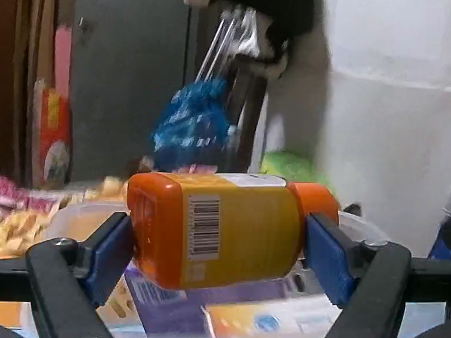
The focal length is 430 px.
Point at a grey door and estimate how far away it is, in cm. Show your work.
Location: (124, 24)
Edges: (73, 25), (187, 30)
Size in pixels = √((187 - 73)² + (30 - 25)²) = 114 px
True size ≈ 72.7 cm
Depth = focal length · true size / size in pixels = 430 · 72.7 / 114 = 274.2 cm
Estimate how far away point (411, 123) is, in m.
1.02
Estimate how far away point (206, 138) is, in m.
1.66
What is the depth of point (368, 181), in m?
1.17
